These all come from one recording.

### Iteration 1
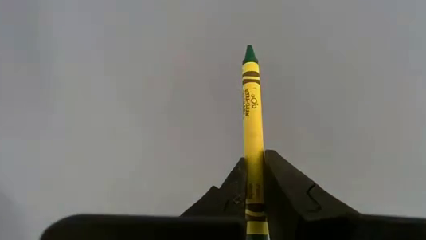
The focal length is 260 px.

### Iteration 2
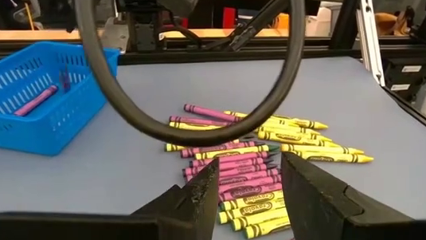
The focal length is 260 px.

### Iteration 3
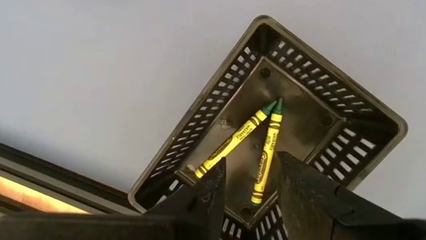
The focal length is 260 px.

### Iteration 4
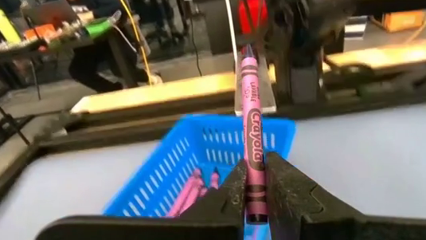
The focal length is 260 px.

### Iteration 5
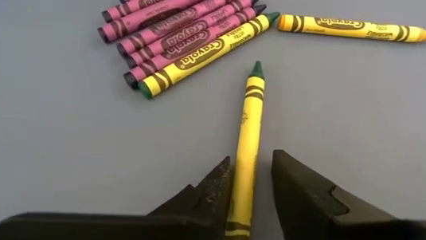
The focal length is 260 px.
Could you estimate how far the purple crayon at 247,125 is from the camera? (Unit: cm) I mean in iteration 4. around 11.0 centimetres
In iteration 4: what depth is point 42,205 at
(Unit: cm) around 28.1 centimetres
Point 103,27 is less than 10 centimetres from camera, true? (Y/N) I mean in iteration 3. N
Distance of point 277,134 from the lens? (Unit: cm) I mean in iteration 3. around 21.5 centimetres
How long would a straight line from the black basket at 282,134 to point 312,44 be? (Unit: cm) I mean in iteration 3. around 7.8 centimetres
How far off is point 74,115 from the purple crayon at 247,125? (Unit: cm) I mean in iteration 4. around 38.1 centimetres
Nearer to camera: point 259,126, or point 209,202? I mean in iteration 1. point 209,202
